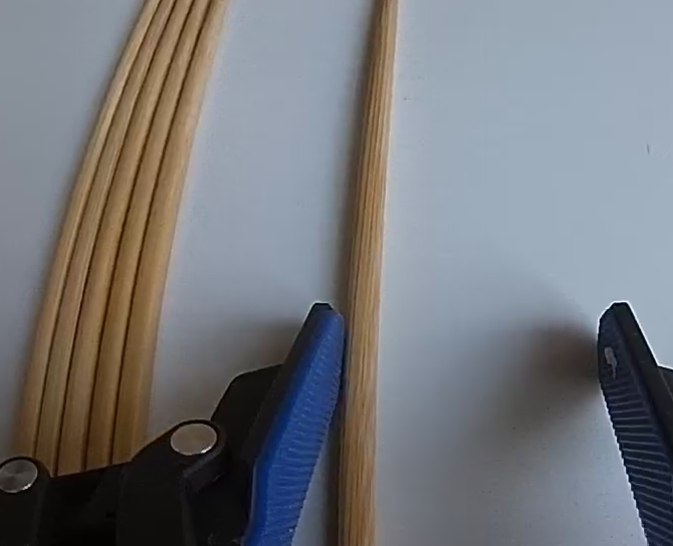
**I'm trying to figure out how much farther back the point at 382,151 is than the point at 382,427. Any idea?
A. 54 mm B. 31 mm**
B.

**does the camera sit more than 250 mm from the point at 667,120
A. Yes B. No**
B.

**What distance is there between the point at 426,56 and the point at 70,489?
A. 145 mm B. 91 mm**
A.

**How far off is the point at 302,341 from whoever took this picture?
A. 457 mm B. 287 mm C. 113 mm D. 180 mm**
C.

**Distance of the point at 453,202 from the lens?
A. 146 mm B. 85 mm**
A.

